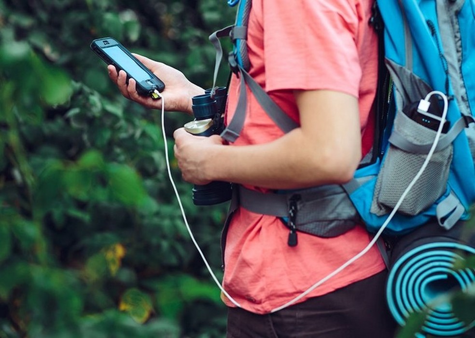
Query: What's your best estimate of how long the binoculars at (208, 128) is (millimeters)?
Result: 172 mm.
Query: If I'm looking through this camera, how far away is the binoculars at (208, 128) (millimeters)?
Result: 1887 mm.
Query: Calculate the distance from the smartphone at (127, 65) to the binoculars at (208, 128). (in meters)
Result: 0.282 m.
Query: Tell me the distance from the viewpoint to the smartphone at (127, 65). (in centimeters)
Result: 210.6 cm.
